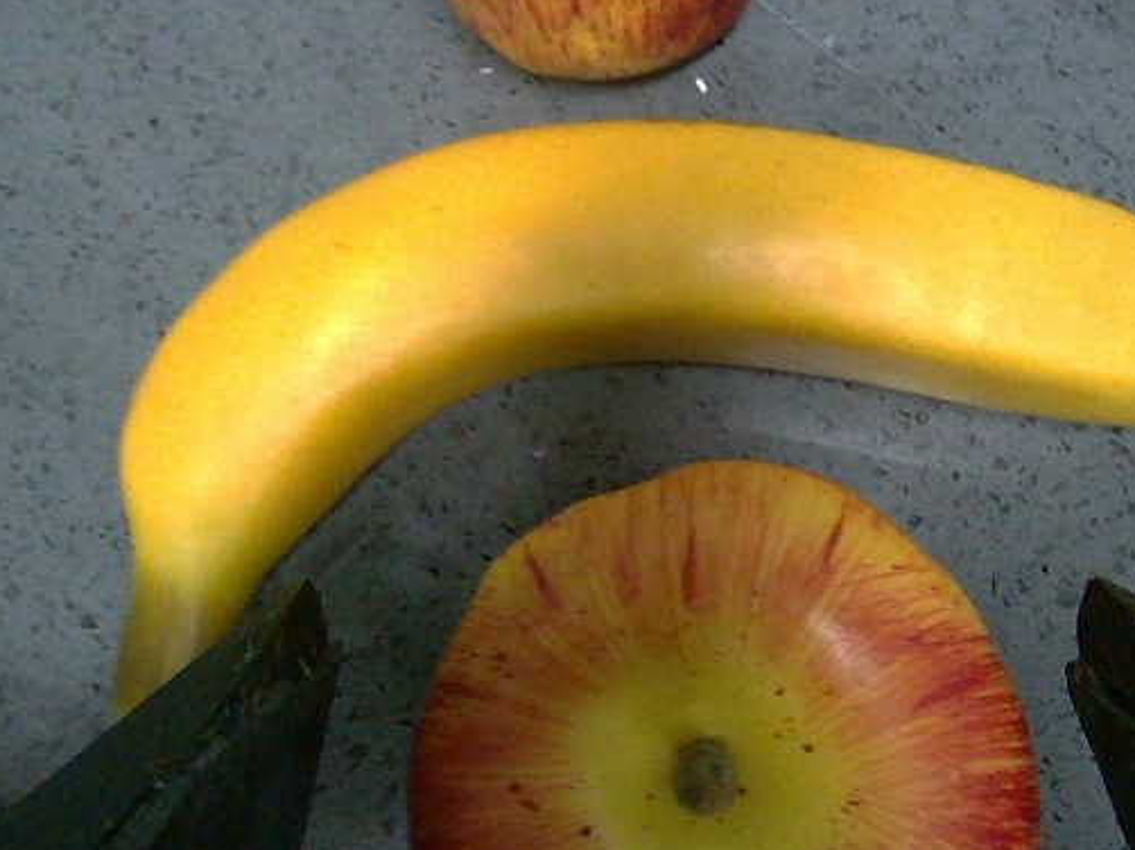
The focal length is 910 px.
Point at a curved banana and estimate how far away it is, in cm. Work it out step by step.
Location: (487, 261)
Edges: (123, 469), (1116, 208)
Size in pixels = √((1116 - 123)² + (469 - 208)²) = 1027 px
Real size ≈ 15.8 cm
Distance from the camera = focal length · real size / size in pixels = 910 · 15.8 / 1027 = 14.0 cm
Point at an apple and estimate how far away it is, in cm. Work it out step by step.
Location: (724, 713)
Edges: (428, 697), (1016, 697)
Size in pixels = 1016 - 428 = 588 px
Real size ≈ 6.1 cm
Distance from the camera = focal length · real size / size in pixels = 910 · 6.1 / 588 = 9.4 cm
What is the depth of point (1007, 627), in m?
0.153
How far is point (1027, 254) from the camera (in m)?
0.134
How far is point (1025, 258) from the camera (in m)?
0.134
